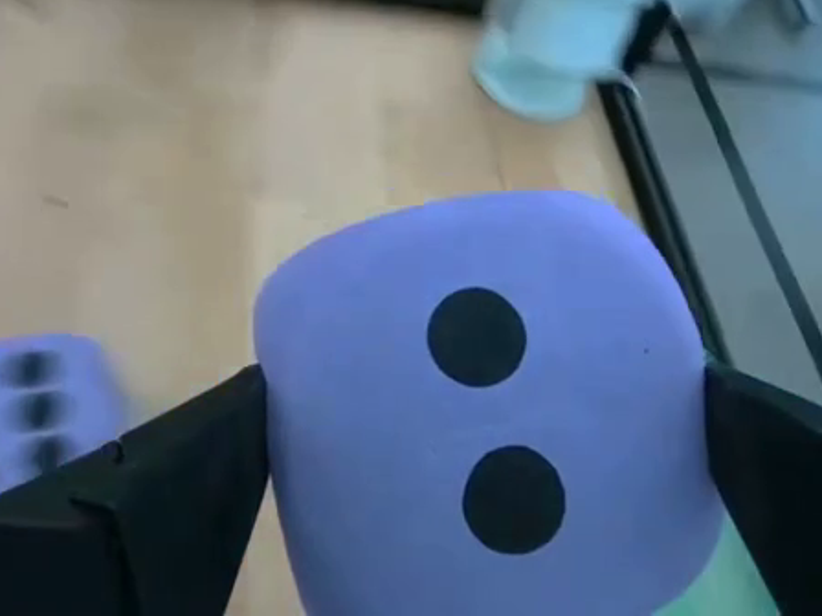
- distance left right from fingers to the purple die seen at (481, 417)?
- left: 0.2cm
